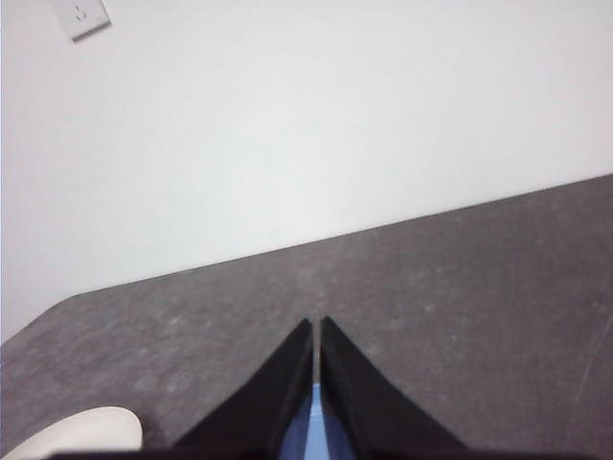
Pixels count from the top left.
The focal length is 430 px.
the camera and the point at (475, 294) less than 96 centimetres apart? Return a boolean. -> true
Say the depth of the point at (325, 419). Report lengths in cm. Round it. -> 11 centimetres
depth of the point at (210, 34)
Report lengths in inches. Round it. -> 27 inches
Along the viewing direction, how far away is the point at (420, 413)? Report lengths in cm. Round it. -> 8 centimetres
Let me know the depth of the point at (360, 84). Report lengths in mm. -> 691 millimetres
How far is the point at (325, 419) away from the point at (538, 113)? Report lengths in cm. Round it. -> 69 centimetres
